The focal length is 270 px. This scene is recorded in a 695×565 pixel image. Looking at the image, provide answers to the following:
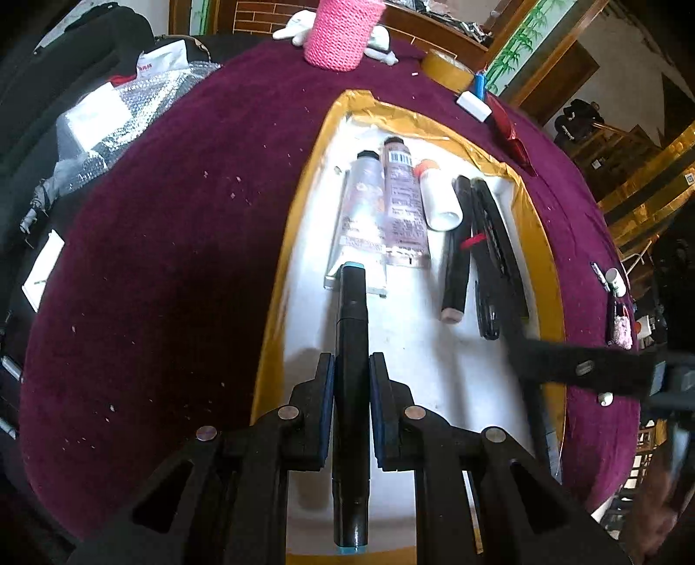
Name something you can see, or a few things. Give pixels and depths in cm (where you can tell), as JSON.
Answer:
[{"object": "pink knitted cup", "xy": [339, 34]}, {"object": "purple cloth", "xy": [152, 260], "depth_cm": 12.5}, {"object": "small white bottle", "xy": [439, 200], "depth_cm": 17.5}]

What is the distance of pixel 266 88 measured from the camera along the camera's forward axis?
0.208 m

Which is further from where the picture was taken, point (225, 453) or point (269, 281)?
point (269, 281)

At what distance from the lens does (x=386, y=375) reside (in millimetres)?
99

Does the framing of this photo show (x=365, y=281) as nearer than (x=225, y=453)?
No

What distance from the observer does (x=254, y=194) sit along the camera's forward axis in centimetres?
16.1

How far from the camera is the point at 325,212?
0.160m

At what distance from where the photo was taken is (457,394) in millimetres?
150

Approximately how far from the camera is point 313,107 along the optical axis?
0.214 metres

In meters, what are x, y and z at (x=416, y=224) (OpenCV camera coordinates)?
(0.048, -0.049, 0.181)

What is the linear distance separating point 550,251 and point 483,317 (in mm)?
85

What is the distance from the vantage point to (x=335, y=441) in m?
0.101

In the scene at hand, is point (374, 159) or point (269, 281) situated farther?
point (374, 159)

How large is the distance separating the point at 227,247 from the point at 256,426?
0.109 m

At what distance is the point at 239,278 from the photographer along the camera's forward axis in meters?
0.141

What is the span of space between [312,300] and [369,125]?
152mm

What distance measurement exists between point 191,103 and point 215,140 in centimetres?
7.8

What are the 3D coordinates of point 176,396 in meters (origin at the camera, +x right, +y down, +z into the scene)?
(-0.089, 0.052, 0.109)
